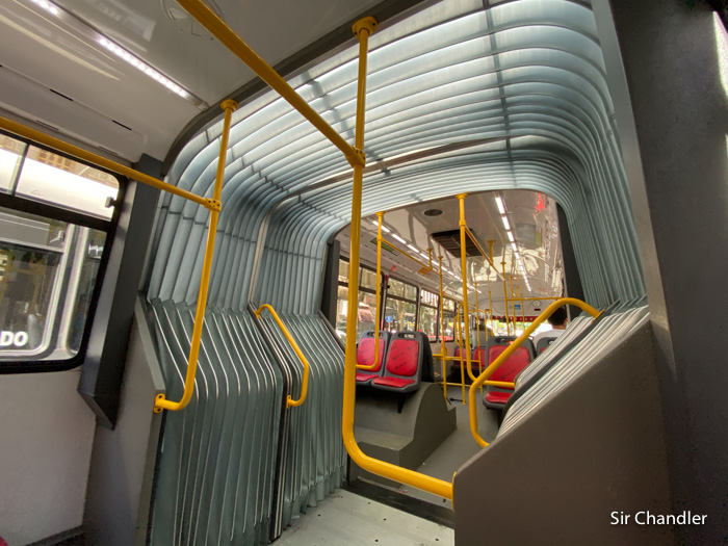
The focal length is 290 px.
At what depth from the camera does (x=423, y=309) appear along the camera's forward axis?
33.2ft

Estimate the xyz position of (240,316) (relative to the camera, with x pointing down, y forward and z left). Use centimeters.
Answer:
(40, 264, 114)

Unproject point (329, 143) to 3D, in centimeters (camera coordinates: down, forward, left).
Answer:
(-98, 215, 26)

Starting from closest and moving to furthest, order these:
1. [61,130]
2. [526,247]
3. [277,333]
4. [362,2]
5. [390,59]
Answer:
1. [362,2]
2. [390,59]
3. [61,130]
4. [277,333]
5. [526,247]

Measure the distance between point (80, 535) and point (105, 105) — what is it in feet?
8.67

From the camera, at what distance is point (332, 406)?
9.23ft

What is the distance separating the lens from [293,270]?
3.25 m

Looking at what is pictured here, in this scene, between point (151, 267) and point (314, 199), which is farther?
point (314, 199)

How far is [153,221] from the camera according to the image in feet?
6.75

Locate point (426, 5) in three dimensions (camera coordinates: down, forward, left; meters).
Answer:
(-1.10, 1.17, -0.26)

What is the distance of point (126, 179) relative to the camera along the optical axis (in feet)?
6.79

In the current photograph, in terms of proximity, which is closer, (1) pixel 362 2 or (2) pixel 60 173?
(1) pixel 362 2

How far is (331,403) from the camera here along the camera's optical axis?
2.80 meters

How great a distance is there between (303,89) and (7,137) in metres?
1.81

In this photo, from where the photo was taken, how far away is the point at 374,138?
2086 mm

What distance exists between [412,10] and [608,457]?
163cm

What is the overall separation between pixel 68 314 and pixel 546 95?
334cm

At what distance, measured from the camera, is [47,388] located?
180 centimetres

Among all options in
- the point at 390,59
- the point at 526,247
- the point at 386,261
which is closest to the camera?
the point at 390,59

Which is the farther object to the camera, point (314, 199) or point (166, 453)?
point (314, 199)

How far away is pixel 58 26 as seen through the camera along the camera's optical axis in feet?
4.12

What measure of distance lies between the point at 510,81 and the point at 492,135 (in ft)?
1.50

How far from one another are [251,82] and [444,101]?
113cm
